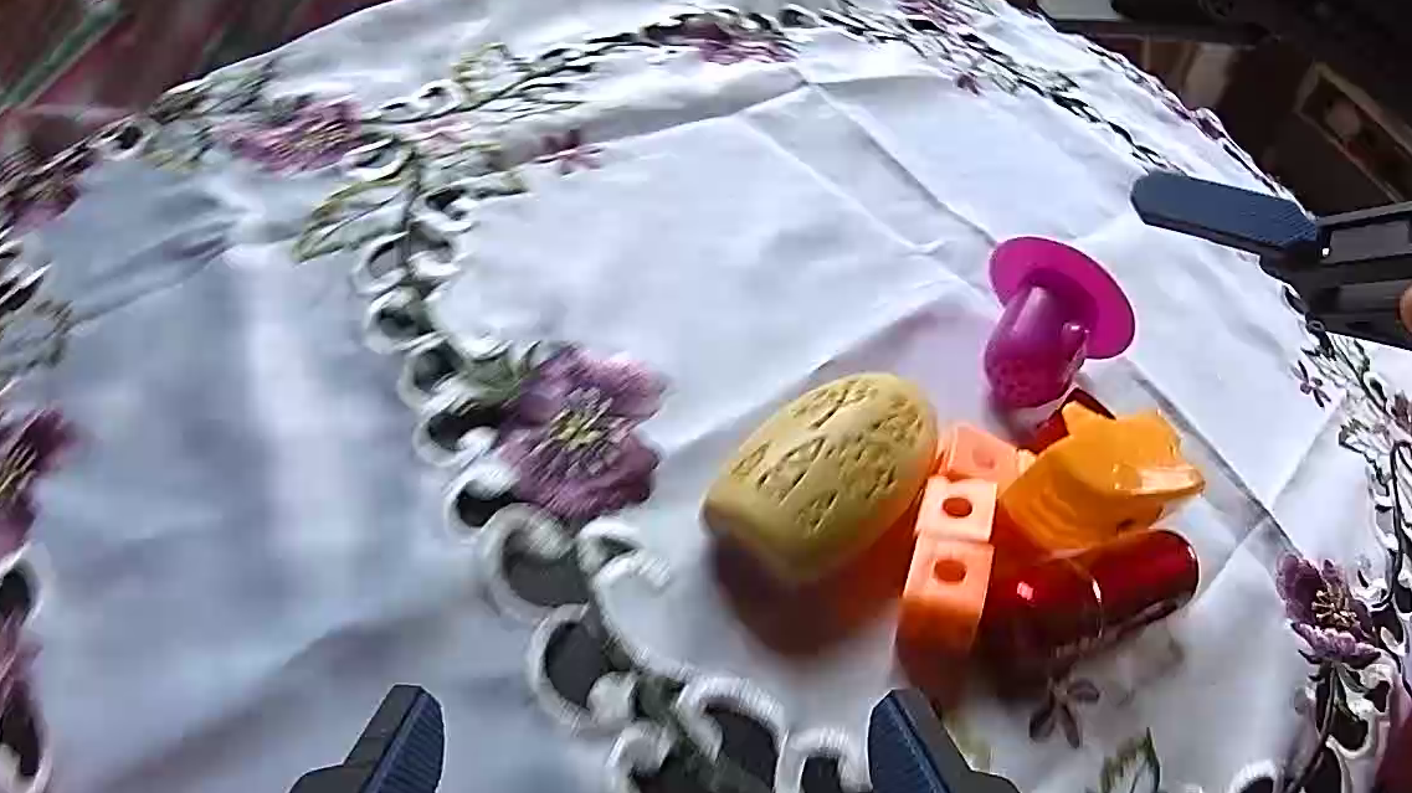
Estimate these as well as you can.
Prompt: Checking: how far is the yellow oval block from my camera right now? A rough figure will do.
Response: 18 cm.

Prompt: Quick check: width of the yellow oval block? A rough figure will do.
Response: 4 cm.

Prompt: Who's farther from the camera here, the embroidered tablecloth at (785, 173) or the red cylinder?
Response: The embroidered tablecloth.

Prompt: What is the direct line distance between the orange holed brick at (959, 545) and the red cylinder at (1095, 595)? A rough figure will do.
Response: 4 cm.

